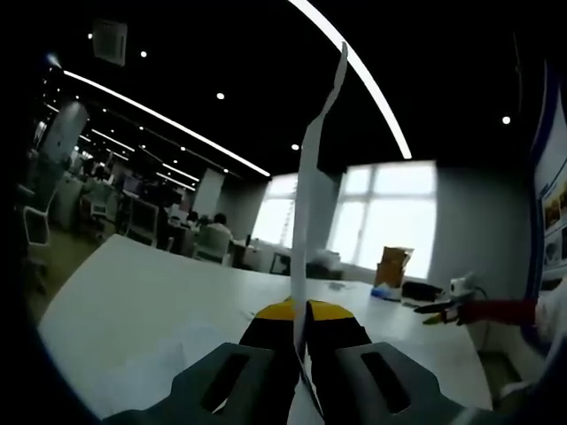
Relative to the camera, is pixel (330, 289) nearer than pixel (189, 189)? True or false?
true
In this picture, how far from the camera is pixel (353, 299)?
It's about 3.2 feet away.
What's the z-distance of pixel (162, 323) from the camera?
About 0.7 feet.
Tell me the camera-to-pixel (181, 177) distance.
It's roughly 16.7 feet from the lens.
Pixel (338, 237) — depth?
That's 10.2 feet.
